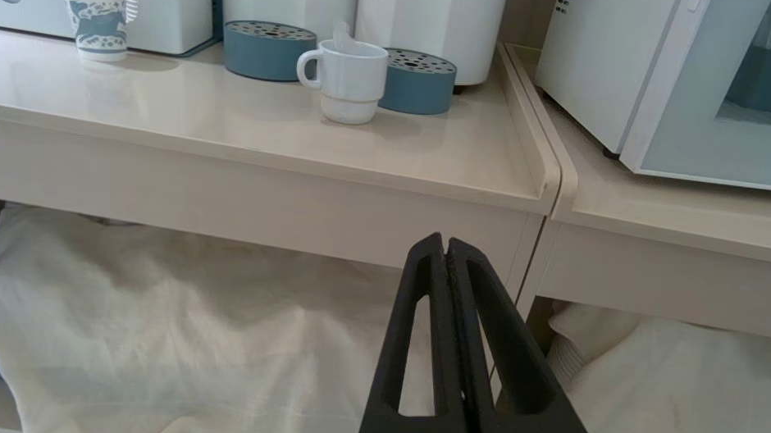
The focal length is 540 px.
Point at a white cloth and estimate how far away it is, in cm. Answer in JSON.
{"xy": [185, 343], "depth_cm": 75.6}
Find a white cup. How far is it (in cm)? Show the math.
Position in the image: (353, 72)
Opposite edges: (335, 120), (343, 53)
Apparent size = sqrt((343 - 335)**2 + (120 - 53)**2) = 67 px
Real size ~ 6.9 cm
Distance from the camera = focal length * real size / apparent size = 540 * 6.9 / 67 = 55.6 cm
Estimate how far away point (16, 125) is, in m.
0.492
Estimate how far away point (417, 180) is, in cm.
49.1
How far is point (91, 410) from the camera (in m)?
0.784
